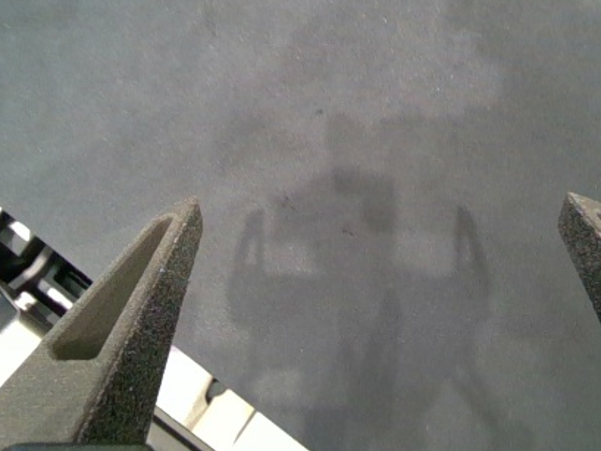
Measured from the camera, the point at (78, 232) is 0.249 m away.
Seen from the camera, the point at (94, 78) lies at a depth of 0.240 m.
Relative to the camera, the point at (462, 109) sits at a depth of 0.220 m.
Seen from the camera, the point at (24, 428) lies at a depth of 0.068 m.
